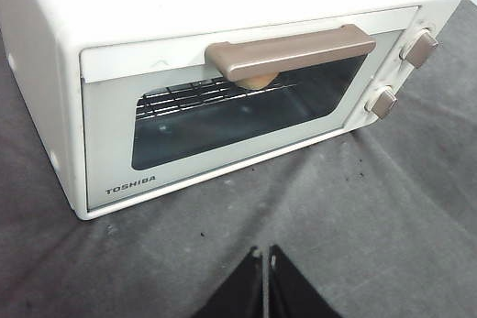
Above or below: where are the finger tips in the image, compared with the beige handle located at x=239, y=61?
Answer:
below
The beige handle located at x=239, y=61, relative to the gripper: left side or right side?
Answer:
left
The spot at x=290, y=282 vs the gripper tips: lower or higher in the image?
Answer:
lower
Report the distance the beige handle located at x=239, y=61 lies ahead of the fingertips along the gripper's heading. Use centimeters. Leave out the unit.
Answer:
14.4
